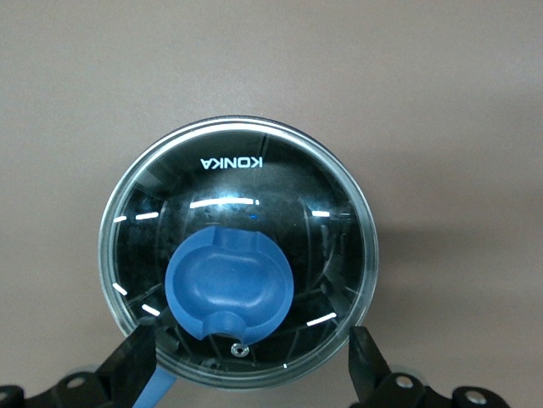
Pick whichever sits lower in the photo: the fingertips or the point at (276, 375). the point at (276, 375)
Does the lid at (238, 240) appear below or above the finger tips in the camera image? above
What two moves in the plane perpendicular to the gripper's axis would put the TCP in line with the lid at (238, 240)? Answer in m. left: 0.007, up: 0.046
